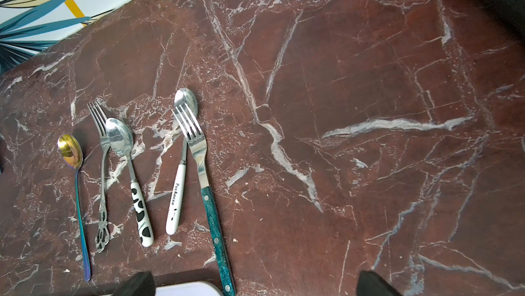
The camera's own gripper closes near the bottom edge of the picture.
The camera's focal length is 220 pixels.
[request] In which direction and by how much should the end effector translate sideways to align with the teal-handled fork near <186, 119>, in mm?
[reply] Left 91 millimeters.
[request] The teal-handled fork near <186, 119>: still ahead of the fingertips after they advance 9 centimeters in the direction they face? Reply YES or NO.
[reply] YES.
